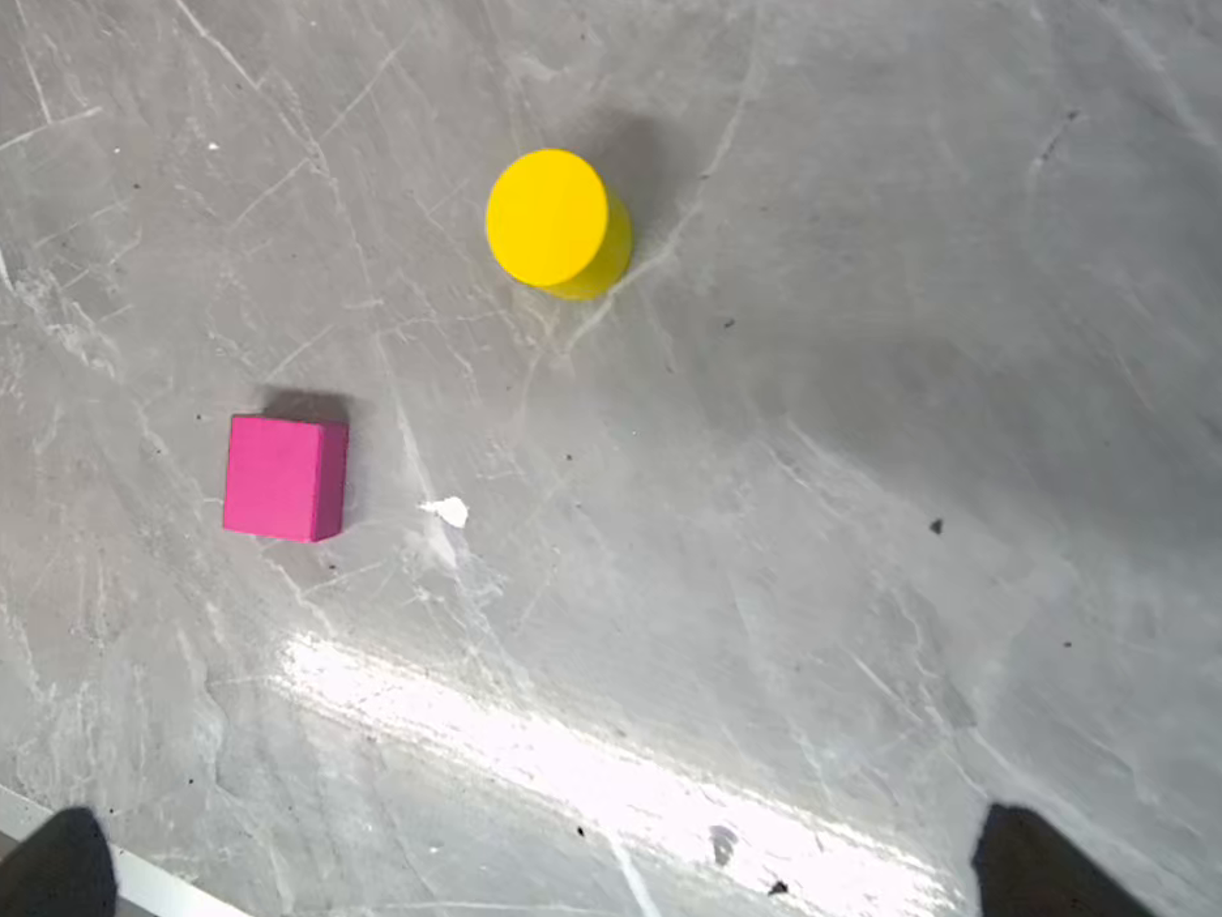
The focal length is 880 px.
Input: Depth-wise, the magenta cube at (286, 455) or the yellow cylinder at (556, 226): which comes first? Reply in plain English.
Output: From the camera's viewpoint, the closer of the magenta cube at (286, 455) and the yellow cylinder at (556, 226) is the yellow cylinder.
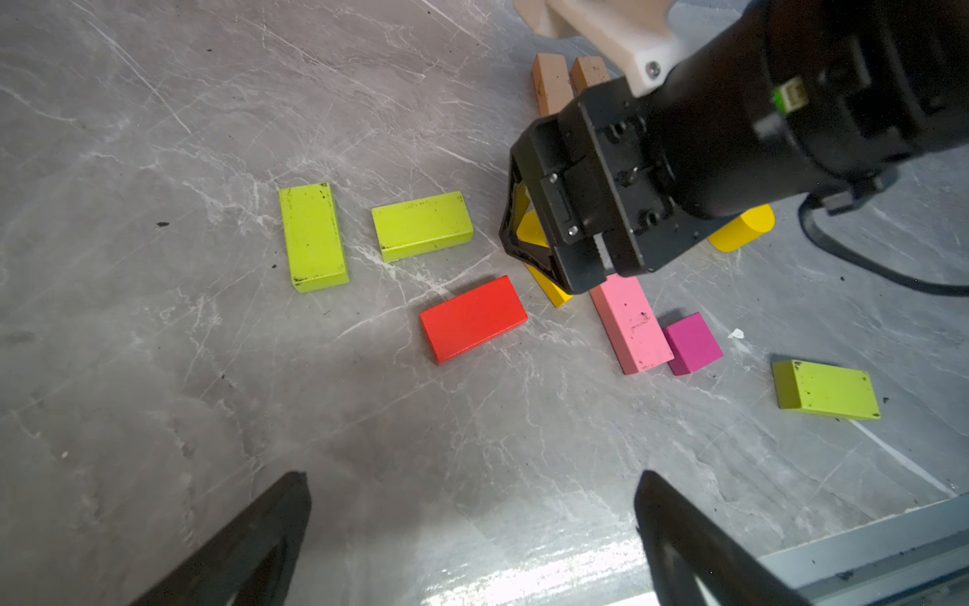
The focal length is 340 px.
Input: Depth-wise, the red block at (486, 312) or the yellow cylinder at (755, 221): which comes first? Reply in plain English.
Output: From the camera's viewpoint, the closer of the red block at (486, 312) and the yellow cylinder at (755, 221) is the red block.
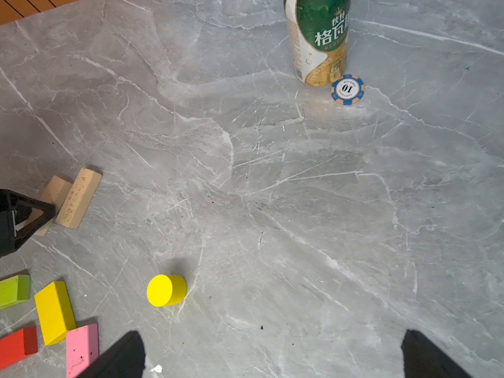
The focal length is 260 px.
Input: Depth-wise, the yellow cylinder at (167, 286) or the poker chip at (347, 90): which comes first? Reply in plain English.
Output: From the camera's viewpoint, the closer of the yellow cylinder at (167, 286) and the poker chip at (347, 90) is the yellow cylinder.
